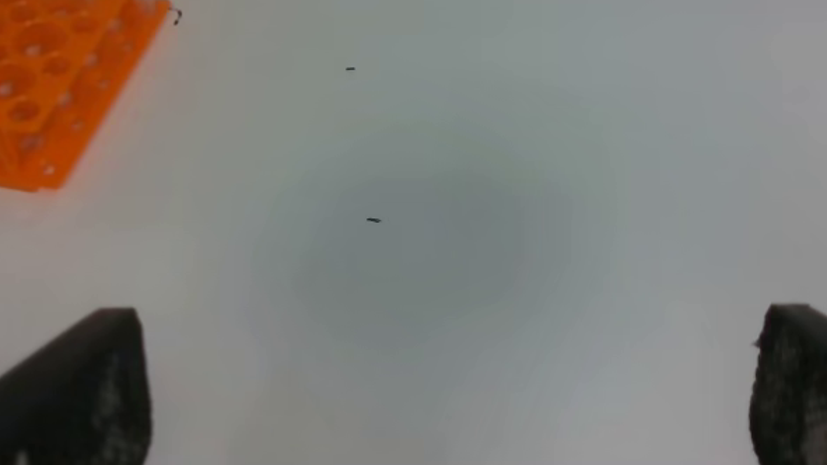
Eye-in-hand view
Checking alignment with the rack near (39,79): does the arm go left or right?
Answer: Left, I think.
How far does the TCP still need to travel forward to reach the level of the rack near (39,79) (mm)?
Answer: 336 mm more.
